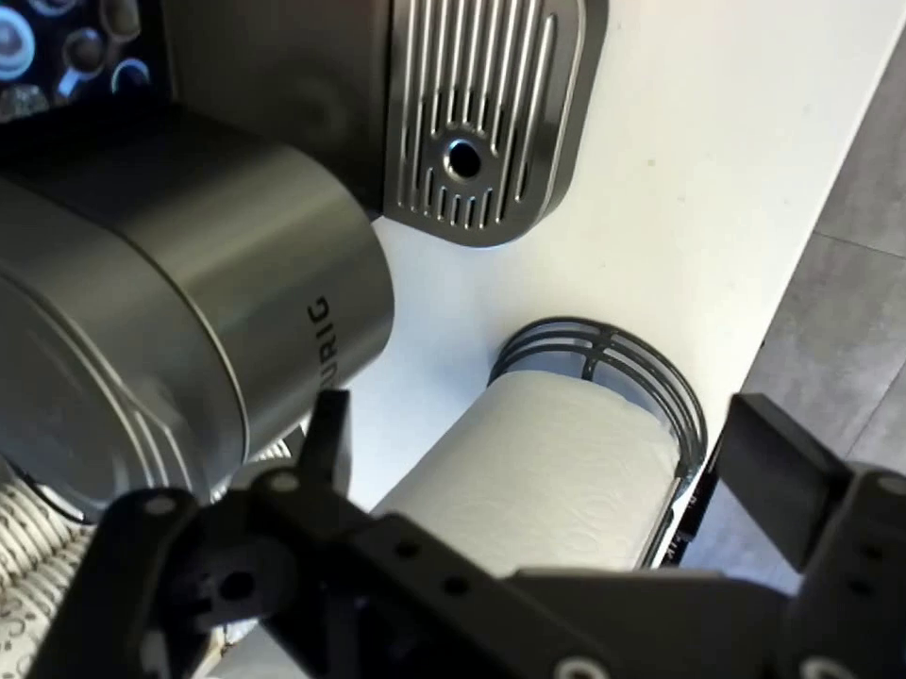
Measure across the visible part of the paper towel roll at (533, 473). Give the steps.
Real size ≈ 12.8 cm
Edge pixels: (450, 430), (650, 534)
Size in pixels = √((650 − 450)² + (534 − 430)²) = 225 px
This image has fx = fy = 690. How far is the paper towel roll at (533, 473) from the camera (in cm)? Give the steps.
Distance = focal length × real size ÷ size in pixels = 690 × 12.8 ÷ 225 = 39.3 cm
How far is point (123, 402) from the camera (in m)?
0.20
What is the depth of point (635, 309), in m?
0.46
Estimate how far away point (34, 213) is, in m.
0.22
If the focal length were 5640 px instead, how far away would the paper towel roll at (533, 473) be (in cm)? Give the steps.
Distance = focal length × real size ÷ size in pixels = 5640 × 12.8 ÷ 225 = 320.9 cm
